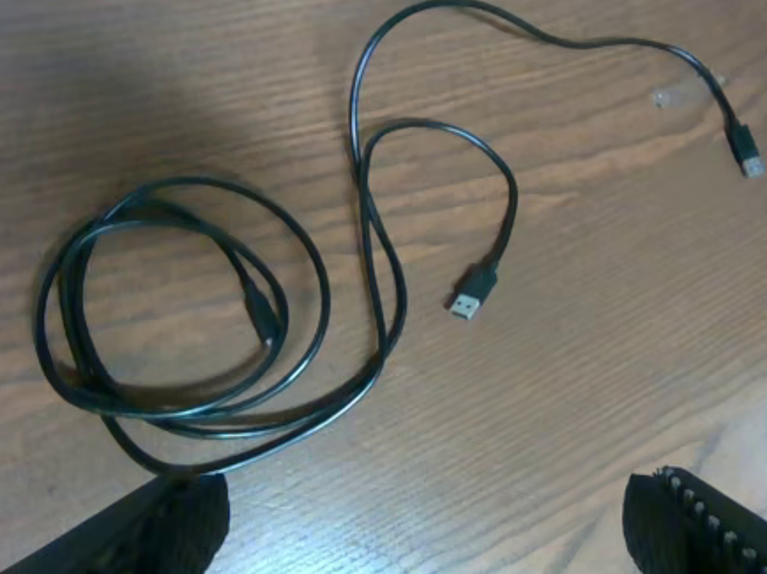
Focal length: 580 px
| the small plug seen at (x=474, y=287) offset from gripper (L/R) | 2.5 centimetres to the right. |
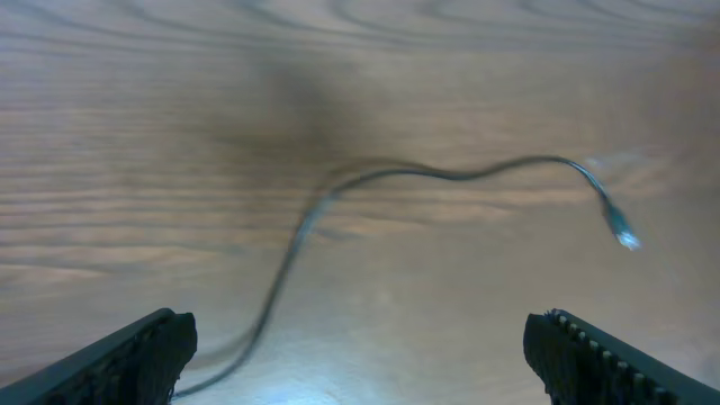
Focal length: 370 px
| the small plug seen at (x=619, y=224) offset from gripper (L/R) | 28.0 centimetres to the right. |
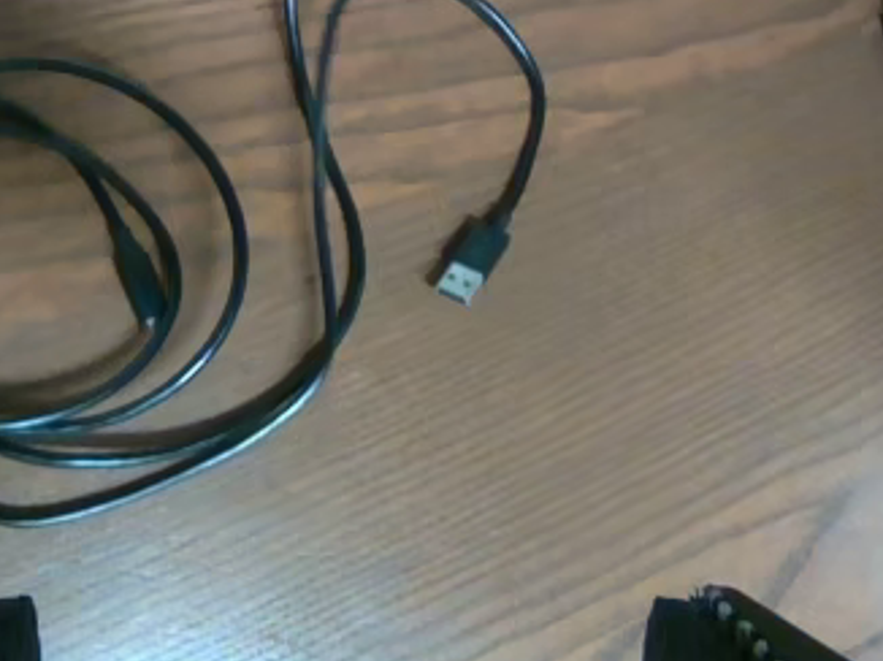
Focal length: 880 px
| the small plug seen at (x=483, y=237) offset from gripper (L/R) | 4.9 centimetres to the right. |
